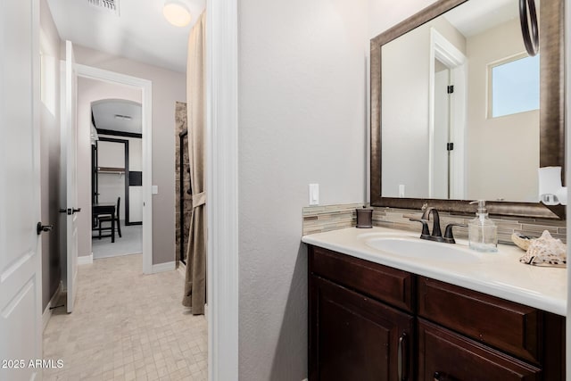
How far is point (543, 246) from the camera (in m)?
0.814
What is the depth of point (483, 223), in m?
1.020
